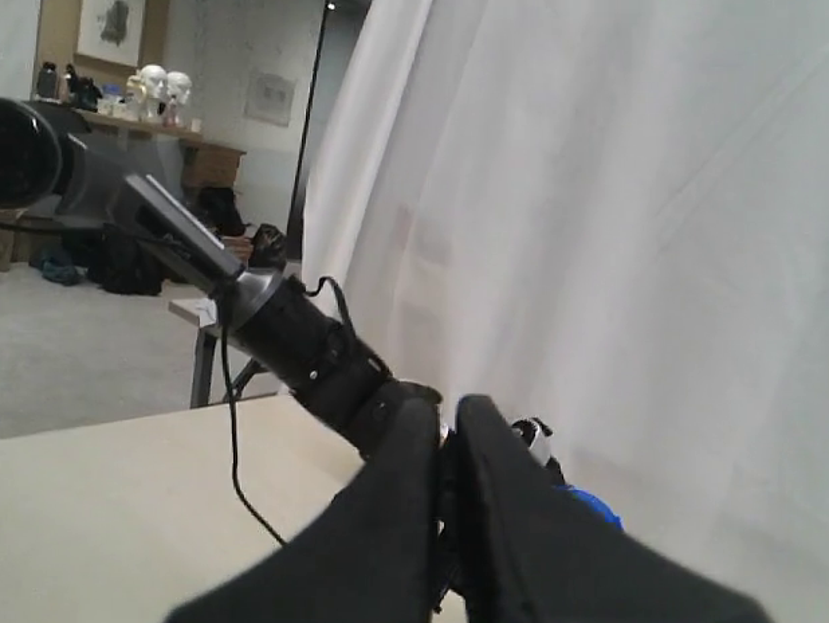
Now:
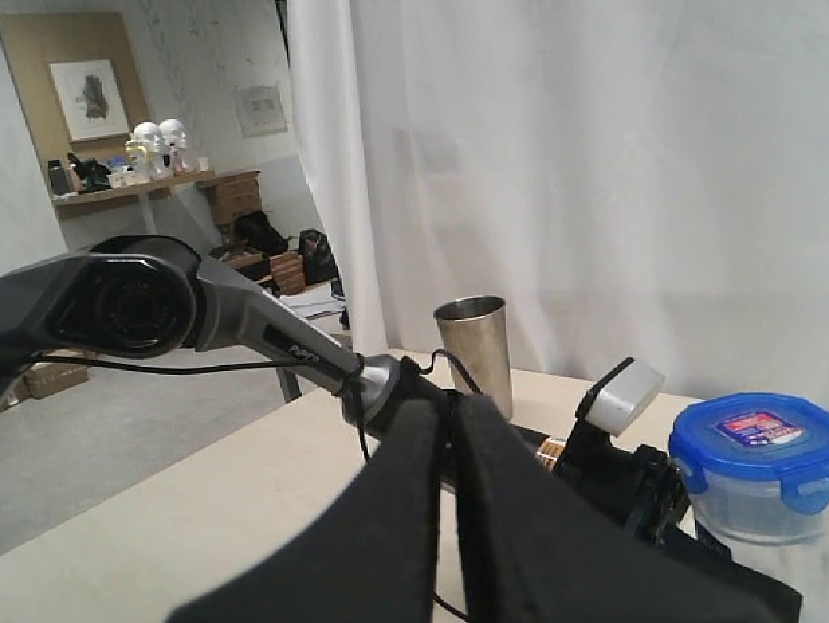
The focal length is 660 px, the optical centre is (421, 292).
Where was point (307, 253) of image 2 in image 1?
[260, 245]
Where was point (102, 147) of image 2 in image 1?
[104, 70]
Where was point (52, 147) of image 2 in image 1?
[55, 50]
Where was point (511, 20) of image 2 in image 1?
[540, 163]
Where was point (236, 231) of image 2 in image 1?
[200, 199]
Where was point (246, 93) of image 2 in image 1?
[263, 77]
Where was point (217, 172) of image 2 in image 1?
[205, 138]
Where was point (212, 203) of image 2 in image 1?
[187, 163]
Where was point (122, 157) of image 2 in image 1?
[119, 88]
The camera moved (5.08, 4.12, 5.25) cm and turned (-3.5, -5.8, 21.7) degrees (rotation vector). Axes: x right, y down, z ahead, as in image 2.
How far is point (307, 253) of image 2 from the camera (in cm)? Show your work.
In image 1: (260, 245)
Lens distortion: small
With the camera's turn undone = (260, 245) rotated by (3.5, 5.8, -21.7) degrees = (314, 256)
Shift in x = 314 − 307 = 7 px, too small to triangulate
Depth ≈ 571.2 cm
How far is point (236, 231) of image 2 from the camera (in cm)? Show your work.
In image 1: (200, 199)
Lens distortion: small
With the camera's turn undone = (200, 199) rotated by (3.5, 5.8, -21.7) degrees = (244, 236)
Shift in x = 244 − 236 = 8 px, too small to triangulate
Depth ≈ 529.6 cm
